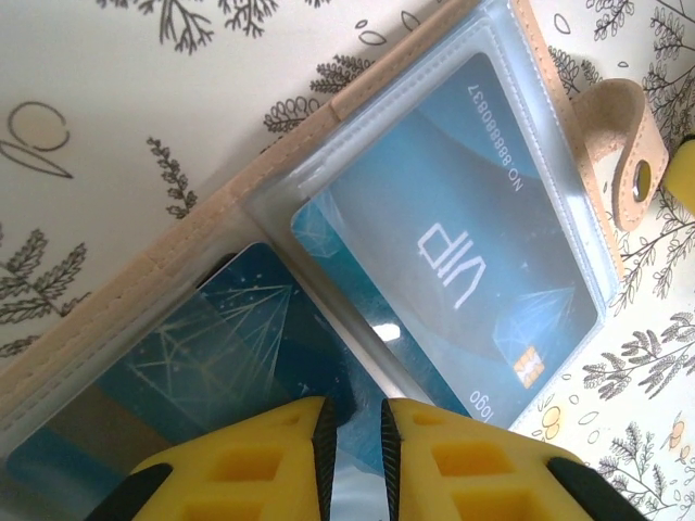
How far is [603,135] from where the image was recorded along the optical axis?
11.3 centimetres

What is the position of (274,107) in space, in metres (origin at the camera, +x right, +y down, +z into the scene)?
(-0.015, -0.029, 0.080)

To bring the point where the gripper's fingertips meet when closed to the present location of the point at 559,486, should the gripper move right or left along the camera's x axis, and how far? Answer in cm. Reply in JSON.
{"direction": "right", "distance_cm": 2.6}

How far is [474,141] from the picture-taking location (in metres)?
0.089

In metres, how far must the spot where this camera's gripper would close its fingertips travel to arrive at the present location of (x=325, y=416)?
0.016

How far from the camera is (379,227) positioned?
84 mm

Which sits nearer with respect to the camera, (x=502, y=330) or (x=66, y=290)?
(x=66, y=290)

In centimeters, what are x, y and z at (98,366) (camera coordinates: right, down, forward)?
(-4.4, 1.8, 7.2)

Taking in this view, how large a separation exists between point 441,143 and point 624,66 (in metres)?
0.081

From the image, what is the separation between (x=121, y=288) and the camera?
2.88 inches

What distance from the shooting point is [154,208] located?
0.074 meters

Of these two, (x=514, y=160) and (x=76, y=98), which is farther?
(x=514, y=160)

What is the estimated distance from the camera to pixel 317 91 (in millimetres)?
83

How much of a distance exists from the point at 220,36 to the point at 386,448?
8.6 centimetres

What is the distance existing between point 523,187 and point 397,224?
1.38 inches

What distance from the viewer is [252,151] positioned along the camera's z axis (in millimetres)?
80

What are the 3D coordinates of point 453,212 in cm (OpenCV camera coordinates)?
(2.2, -1.0, 9.0)

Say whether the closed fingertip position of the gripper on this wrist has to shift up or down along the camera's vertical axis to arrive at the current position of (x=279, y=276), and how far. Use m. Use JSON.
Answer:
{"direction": "up", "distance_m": 0.031}

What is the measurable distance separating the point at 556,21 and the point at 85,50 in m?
0.107

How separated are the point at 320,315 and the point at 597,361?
4.65 inches

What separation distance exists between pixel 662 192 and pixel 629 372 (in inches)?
2.74

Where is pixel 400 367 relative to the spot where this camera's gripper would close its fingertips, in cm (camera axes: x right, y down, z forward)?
(0.9, -1.1, 0.1)

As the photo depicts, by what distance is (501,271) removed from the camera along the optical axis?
10.1 centimetres

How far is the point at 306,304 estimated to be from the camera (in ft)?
0.276

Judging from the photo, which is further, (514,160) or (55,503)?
(514,160)
